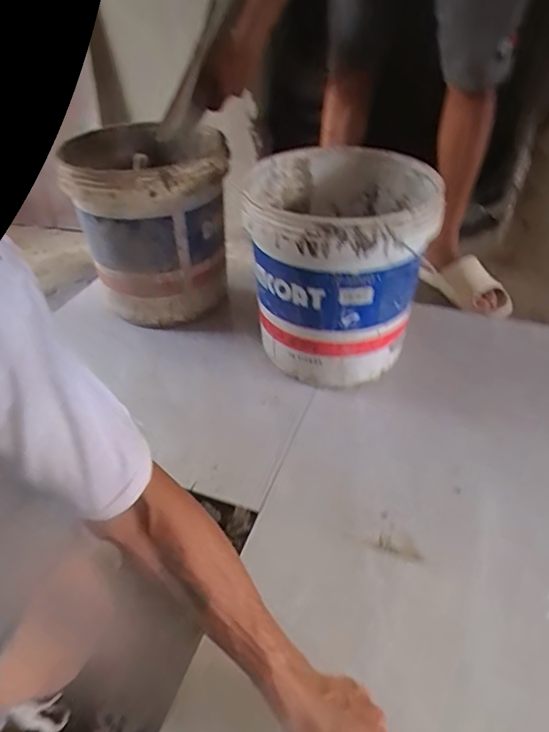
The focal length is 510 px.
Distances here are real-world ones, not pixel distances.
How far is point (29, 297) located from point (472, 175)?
3.459 feet

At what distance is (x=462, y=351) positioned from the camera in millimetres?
992

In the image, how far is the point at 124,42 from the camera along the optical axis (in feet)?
3.912

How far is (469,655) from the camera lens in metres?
0.576

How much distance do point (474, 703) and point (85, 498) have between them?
18.89 inches

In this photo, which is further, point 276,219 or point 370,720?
point 276,219

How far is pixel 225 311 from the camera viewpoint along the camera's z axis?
3.723 feet

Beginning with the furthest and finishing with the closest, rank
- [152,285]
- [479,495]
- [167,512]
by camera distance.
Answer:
[152,285] → [479,495] → [167,512]

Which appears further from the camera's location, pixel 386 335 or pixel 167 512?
pixel 386 335

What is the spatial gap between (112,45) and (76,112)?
184 millimetres

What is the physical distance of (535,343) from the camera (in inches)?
38.77

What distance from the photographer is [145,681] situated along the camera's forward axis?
0.464 meters

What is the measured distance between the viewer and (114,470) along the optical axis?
35.4 centimetres

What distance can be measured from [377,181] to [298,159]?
0.146 meters

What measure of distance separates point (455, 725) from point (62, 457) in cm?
49.7

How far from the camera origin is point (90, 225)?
0.921 meters

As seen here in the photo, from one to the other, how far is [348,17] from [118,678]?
47.36 inches

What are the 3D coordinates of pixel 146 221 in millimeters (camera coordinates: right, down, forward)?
(-224, -255, 892)

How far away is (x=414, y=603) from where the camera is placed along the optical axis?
0.619m

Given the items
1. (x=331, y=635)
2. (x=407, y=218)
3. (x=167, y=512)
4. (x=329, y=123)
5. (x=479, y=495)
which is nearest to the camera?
(x=167, y=512)

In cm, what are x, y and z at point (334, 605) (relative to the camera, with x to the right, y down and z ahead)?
(7.4, 29.4, 62.3)

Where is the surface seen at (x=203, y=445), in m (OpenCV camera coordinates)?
(-0.113, 0.127, 0.808)
